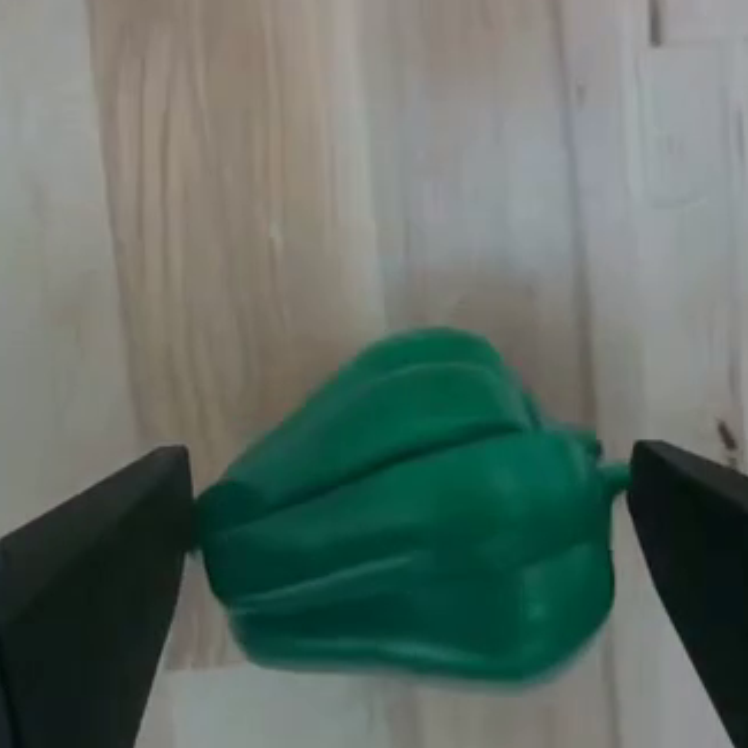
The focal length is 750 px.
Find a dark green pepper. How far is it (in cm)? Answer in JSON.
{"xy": [406, 498], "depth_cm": 9.4}
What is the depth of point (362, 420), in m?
0.10
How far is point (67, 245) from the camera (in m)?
0.12
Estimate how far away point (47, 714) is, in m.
0.07
